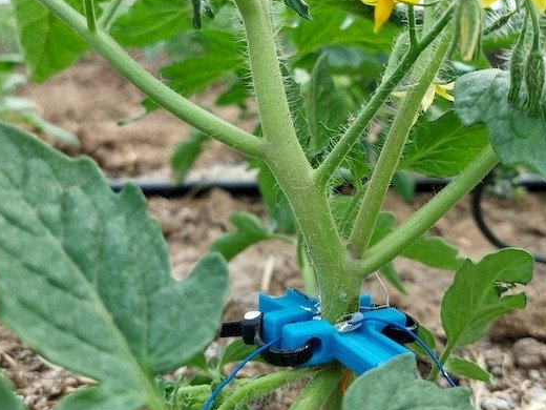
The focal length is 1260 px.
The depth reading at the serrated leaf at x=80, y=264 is 0.27 m.
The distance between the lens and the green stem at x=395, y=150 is 0.34 m.
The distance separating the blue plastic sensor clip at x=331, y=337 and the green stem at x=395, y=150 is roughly 0.05 m.
